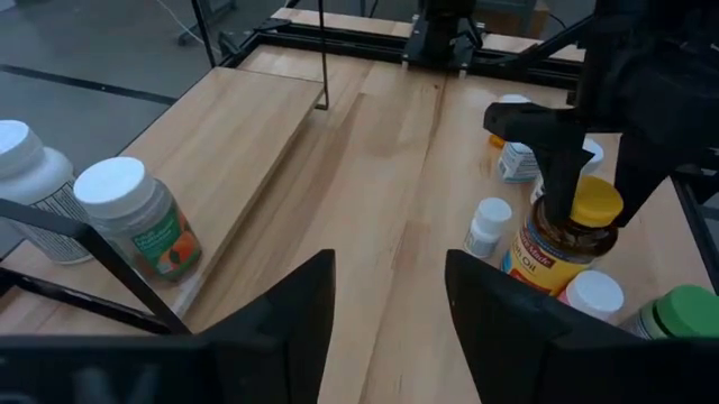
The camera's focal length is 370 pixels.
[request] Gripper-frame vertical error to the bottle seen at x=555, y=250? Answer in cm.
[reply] 8.9 centimetres down
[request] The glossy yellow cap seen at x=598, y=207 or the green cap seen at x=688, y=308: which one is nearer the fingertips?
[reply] the glossy yellow cap
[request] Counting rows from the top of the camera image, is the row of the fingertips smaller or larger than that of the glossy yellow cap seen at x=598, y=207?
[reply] larger
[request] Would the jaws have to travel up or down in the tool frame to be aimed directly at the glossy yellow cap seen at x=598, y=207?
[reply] down
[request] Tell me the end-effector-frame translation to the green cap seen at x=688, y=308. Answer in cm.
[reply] 24.1 centimetres to the right; 11.4 centimetres down; 13.8 centimetres forward
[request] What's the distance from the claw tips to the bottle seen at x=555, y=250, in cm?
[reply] 25.9 centimetres
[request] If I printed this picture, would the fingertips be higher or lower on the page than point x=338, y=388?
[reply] higher
